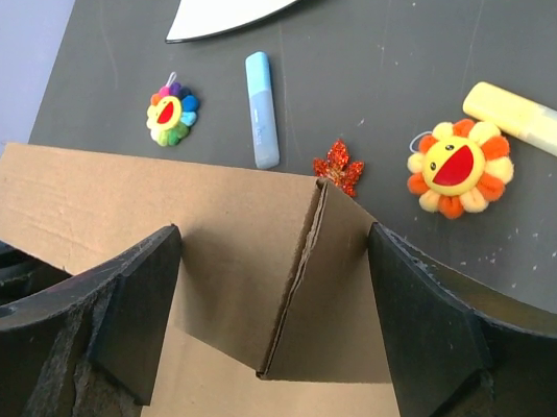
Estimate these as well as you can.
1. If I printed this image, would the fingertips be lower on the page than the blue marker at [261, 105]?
Yes
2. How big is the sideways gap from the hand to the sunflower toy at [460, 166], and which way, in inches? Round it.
Right 5 in
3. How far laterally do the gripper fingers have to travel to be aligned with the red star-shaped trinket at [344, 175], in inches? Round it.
Right 2 in
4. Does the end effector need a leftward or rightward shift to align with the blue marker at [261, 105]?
Left
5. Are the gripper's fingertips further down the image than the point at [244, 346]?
No
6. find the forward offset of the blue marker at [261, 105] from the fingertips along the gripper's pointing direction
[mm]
About 215 mm
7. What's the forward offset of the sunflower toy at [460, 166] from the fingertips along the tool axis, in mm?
About 91 mm
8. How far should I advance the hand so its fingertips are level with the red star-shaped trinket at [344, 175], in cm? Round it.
About 13 cm
